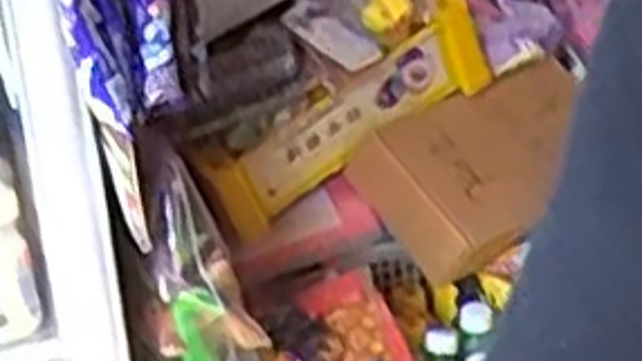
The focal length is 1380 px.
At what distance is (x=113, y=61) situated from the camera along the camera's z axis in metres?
0.902

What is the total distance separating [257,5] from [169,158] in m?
0.245

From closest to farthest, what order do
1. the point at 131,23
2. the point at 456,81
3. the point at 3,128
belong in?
the point at 131,23
the point at 3,128
the point at 456,81

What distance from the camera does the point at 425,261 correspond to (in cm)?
123.0

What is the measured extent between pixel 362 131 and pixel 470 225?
13.0 cm

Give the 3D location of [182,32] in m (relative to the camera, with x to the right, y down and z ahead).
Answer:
(-0.096, -0.103, 0.953)

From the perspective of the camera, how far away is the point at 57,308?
40.94 inches

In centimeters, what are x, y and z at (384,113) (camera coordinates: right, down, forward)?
(5.9, -6.2, 126.8)

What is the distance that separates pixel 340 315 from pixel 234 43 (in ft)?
0.822

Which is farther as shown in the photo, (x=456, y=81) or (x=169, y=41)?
(x=456, y=81)

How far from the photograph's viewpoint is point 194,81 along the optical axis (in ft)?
3.277

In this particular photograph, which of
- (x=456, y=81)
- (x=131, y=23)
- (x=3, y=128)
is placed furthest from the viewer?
(x=456, y=81)

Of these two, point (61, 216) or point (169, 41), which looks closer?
point (169, 41)

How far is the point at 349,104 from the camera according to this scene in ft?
4.035

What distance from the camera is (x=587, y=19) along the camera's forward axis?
5.083ft

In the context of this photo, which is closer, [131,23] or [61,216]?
[131,23]

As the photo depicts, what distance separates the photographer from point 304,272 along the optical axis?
4.320 ft

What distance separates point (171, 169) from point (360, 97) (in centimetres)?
30.3

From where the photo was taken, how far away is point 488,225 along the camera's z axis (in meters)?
1.248

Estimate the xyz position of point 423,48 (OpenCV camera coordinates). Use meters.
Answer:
(0.092, -0.119, 1.242)

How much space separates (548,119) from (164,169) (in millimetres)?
510

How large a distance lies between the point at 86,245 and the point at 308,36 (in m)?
0.309

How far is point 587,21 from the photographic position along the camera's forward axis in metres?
1.548
